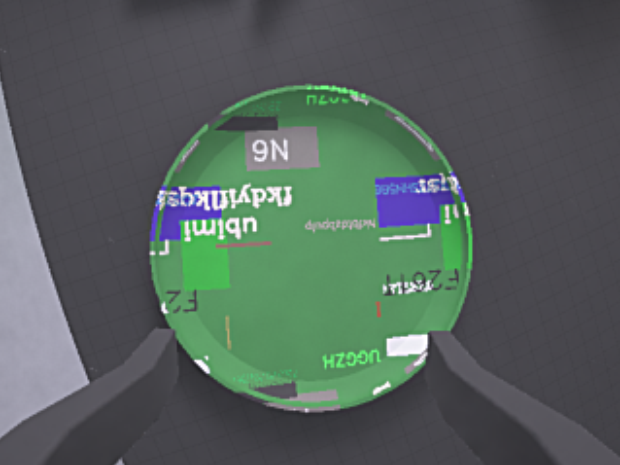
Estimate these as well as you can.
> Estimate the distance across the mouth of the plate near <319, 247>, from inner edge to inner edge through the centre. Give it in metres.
approximately 0.152 meters
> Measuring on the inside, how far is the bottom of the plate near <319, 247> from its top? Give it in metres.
approximately 0.010 meters
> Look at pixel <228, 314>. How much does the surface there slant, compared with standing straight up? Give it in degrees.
approximately 90 deg
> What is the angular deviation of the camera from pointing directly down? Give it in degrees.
approximately 10 deg
